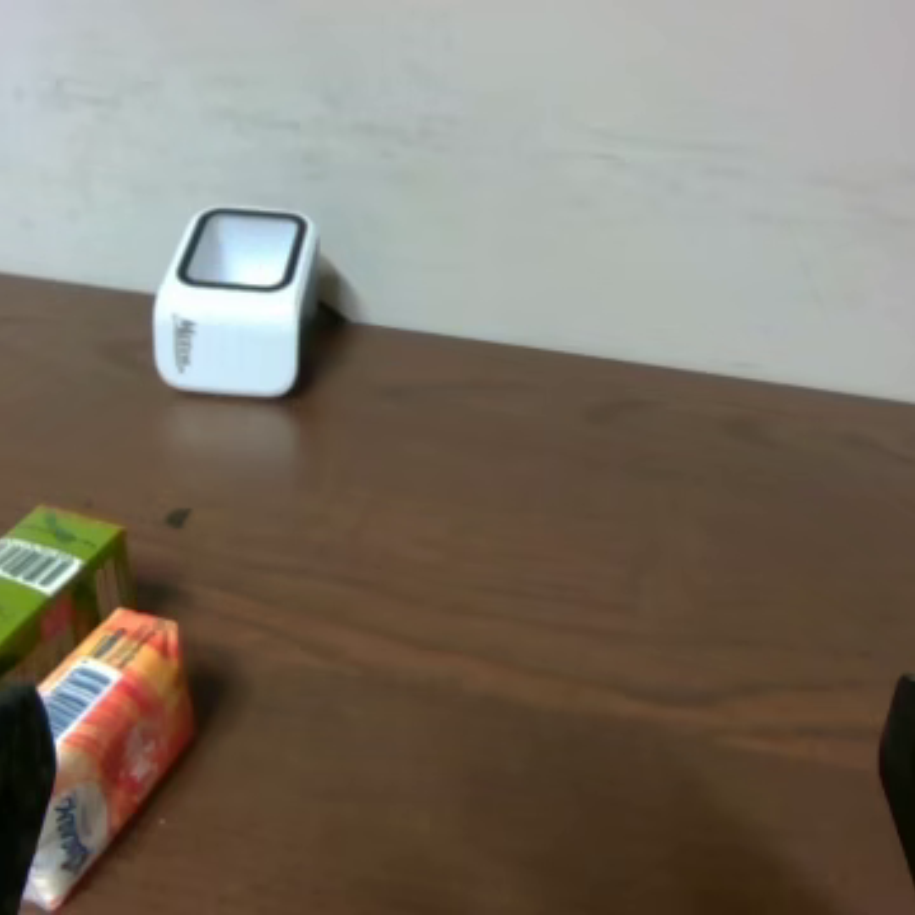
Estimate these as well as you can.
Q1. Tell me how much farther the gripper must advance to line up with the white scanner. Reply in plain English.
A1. The gripper's remaining advance to be level with the white scanner is 40.4 cm.

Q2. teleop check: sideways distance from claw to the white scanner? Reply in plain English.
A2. Centering the tool tip on the white scanner calls for a sideways translation of 13.2 cm to the left.

